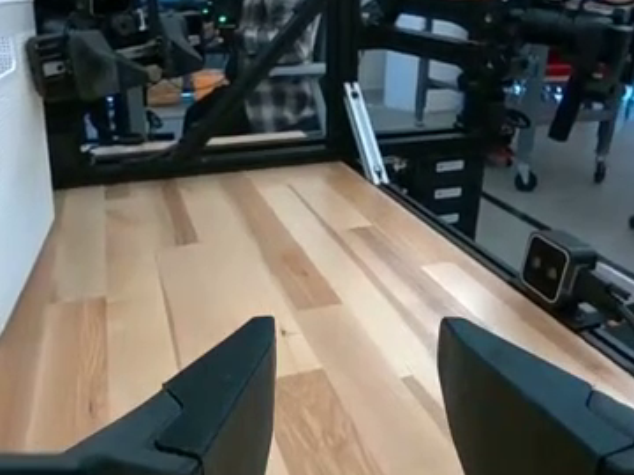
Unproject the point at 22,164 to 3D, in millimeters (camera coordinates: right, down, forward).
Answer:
(-250, -62, 476)

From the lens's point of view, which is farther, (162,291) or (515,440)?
(162,291)

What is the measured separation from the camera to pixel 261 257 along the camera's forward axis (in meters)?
0.552

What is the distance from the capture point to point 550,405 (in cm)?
6.9

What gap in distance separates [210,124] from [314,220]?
10.39 inches

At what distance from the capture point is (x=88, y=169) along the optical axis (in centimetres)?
73.6

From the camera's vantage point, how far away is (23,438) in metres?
0.328

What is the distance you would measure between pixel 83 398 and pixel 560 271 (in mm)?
364

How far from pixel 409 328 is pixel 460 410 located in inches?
14.00

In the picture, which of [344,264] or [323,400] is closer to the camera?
[323,400]

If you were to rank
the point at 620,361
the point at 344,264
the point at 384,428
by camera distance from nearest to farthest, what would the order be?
the point at 384,428, the point at 620,361, the point at 344,264

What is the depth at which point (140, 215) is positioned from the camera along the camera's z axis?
0.652 m

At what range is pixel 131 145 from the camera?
2.566 ft

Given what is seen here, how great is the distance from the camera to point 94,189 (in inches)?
28.94

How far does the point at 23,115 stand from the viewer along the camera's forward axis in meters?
0.482

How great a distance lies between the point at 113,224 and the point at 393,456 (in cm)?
42.7

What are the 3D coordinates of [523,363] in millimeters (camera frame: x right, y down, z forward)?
(30, 18, 84)

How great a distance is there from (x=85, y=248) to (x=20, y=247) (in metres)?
0.104

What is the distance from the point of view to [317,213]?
25.66 inches

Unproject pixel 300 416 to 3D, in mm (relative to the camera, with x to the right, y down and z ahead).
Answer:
(-11, 111, 353)

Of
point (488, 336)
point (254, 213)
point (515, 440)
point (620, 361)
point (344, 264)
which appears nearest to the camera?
point (515, 440)

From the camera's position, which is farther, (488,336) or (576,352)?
(576,352)

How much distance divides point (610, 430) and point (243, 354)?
5.0 centimetres
